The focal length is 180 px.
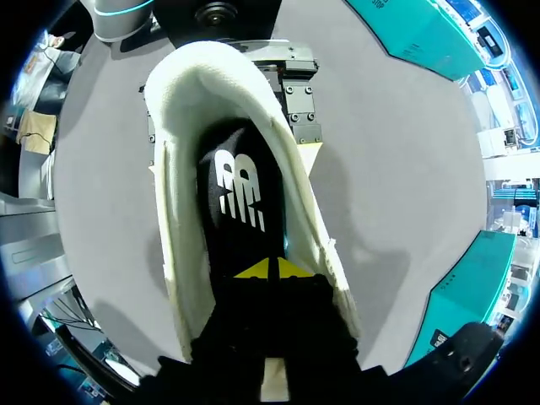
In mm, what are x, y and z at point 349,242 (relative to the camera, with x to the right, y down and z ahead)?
(79, 50, 170)

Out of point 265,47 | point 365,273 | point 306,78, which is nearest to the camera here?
point 265,47

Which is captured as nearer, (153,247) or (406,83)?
(153,247)

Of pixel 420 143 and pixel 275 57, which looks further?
pixel 420 143

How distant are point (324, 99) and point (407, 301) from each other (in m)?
0.313

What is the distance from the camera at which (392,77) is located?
0.583 ft

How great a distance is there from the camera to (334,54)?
169 millimetres

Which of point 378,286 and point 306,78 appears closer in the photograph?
point 306,78

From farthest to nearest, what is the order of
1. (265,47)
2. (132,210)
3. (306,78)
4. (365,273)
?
1. (365,273)
2. (132,210)
3. (306,78)
4. (265,47)

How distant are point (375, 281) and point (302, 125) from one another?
196mm

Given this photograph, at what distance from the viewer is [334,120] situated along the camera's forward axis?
0.168m

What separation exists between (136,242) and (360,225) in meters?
0.244

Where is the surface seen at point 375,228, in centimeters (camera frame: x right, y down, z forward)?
(11.3, 3.7, 17.3)

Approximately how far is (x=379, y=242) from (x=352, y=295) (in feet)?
0.231

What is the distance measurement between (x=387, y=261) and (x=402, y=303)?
0.103m

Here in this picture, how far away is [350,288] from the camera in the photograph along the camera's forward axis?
6.73 inches

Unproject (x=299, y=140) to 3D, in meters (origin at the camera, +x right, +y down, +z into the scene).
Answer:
(0.017, -0.035, 0.112)

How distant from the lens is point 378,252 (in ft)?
0.570

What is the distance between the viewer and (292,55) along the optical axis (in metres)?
0.093

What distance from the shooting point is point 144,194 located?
0.150 metres

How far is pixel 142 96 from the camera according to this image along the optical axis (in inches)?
5.77

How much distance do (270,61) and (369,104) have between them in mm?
143

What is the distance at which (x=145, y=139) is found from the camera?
14.9 cm
